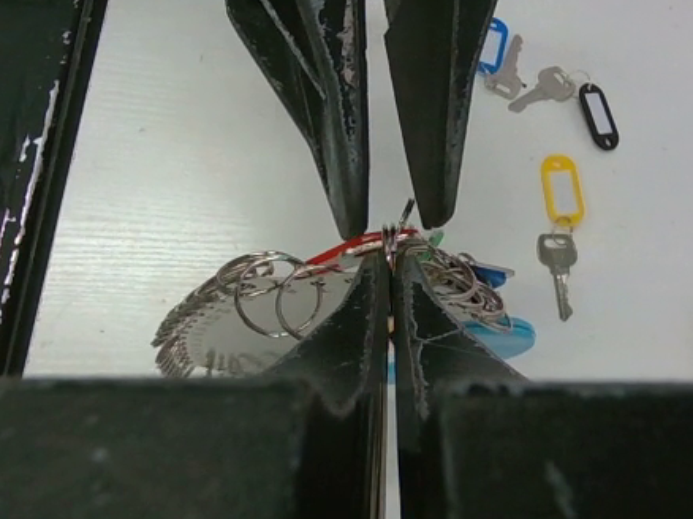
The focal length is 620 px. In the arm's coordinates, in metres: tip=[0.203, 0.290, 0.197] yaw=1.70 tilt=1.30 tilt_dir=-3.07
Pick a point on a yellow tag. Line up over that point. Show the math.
Yellow tag: pixel (562, 185)
Where the gripper would land: (313, 367)
Gap right in the image ≈ 0.149 m
Gap up in the image ≈ 0.115 m
Image right, in the arm's axes = (cos(yaw), sin(yaw)) = (cos(1.70), sin(1.70)) = (-0.129, 0.992)
Image up, in the arm's axes = (-sin(yaw), cos(yaw)) = (-0.992, -0.129)
Move = gap right × image right + gap up × image up = 0.149 × (-0.129, 0.992) + 0.115 × (-0.992, -0.129) = (-0.133, 0.133) m
New position = tip + move = (0.203, 0.290) + (-0.133, 0.133) = (0.070, 0.423) m
Length of the move = √((-0.133)² + 0.133²) = 0.188 m
Lined up before moving (within 0.02 m)? 0.188 ≥ 0.02, so no
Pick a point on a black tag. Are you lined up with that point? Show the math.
Black tag: pixel (589, 95)
Where the gripper would land: (313, 367)
Gap right in the image ≈ 0.173 m
Gap up in the image ≈ 0.180 m
Image right, in the arm's axes = (cos(yaw), sin(yaw)) = (cos(1.70), sin(1.70)) = (-0.129, 0.992)
Image up, in the arm's axes = (-sin(yaw), cos(yaw)) = (-0.992, -0.129)
Move = gap right × image right + gap up × image up = 0.173 × (-0.129, 0.992) + 0.180 × (-0.992, -0.129) = (-0.201, 0.148) m
New position = tip + move = (0.203, 0.290) + (-0.201, 0.148) = (0.002, 0.438) m
Length of the move = √((-0.201)² + 0.148²) = 0.250 m
Lined up (within 0.02 m)? 0.250 ≥ 0.02, so no
